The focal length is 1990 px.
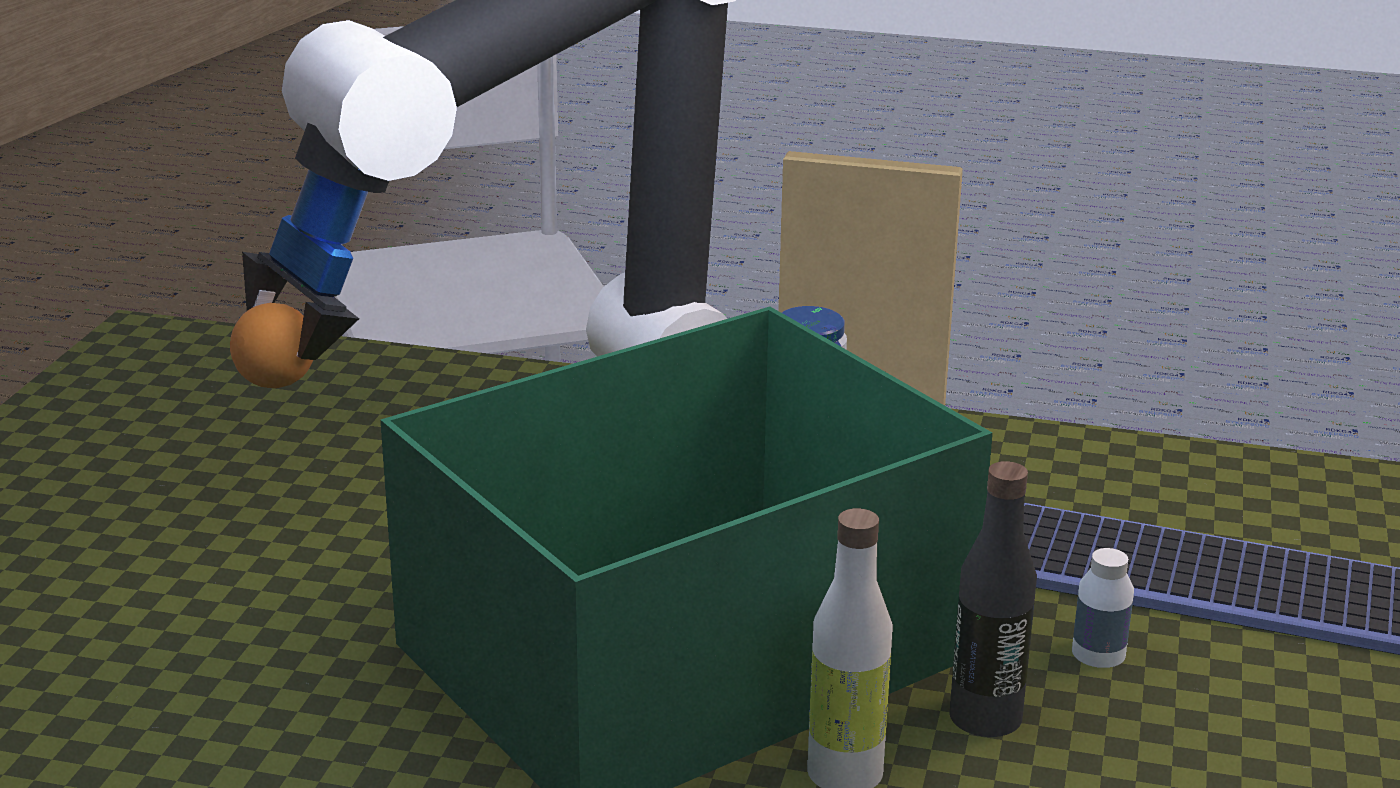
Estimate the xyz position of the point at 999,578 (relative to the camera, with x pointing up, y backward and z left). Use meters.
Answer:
(-0.144, -1.555, -0.234)

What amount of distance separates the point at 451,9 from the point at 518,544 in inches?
20.83

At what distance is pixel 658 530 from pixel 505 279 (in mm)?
1553

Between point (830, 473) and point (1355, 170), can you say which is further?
point (1355, 170)

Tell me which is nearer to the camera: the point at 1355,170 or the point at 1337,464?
the point at 1337,464

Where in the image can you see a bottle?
(1103, 610)

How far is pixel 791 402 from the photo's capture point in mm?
1838

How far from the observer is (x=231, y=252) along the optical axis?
15.130 ft

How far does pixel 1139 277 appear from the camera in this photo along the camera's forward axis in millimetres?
4535

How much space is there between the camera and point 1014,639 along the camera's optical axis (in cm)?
157.9

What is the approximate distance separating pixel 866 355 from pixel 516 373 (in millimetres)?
1292

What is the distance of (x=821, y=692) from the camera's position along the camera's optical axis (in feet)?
4.99

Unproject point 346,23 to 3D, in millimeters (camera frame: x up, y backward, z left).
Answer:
(325, -1749, 311)

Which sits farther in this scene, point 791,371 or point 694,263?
point 694,263

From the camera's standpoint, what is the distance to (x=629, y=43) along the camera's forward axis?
6.10m

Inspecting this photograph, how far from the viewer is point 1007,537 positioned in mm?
1550

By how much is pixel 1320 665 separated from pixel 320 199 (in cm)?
95.3

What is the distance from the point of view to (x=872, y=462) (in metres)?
1.76
